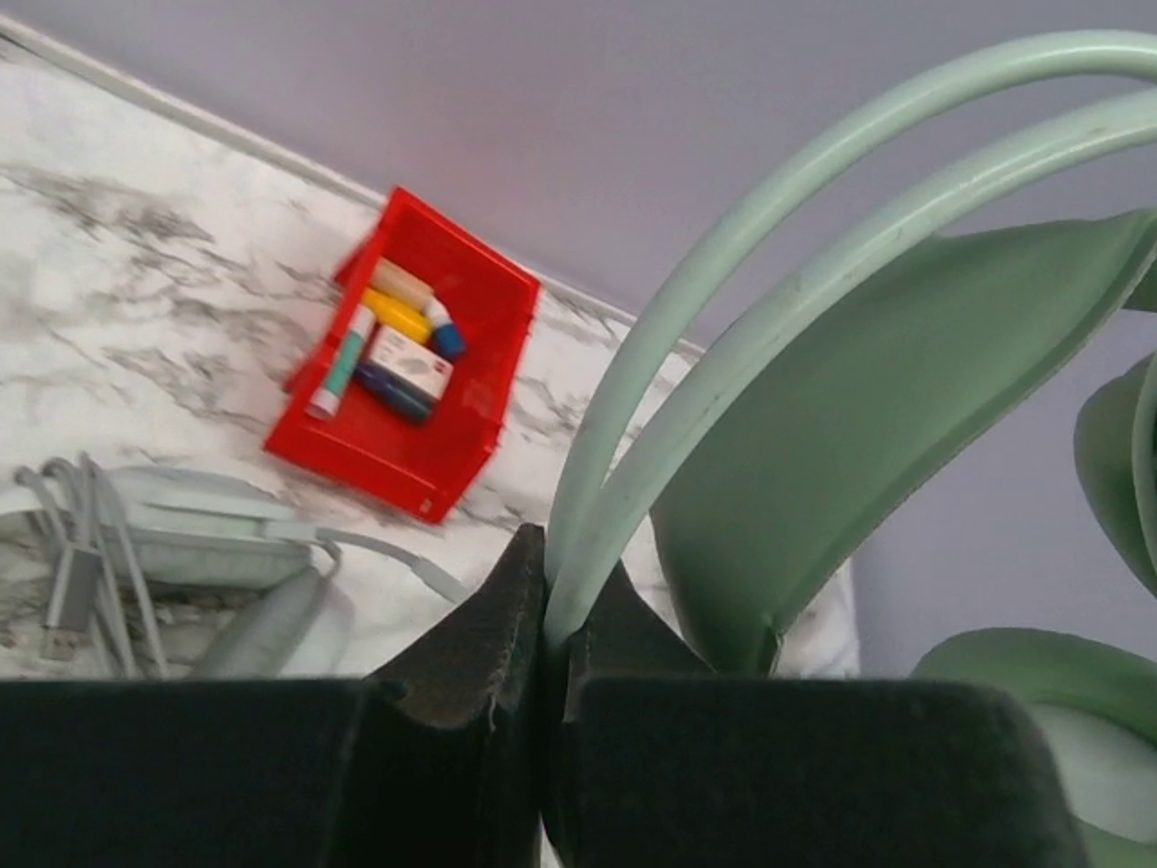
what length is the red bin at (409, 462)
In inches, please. That's around 7 in.
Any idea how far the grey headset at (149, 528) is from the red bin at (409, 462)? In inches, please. Just about 8 in.
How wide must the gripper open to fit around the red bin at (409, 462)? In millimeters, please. My estimate is 120 mm.
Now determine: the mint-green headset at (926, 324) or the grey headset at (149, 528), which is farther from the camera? The grey headset.
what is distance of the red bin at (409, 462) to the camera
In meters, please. It's 0.53 m away.
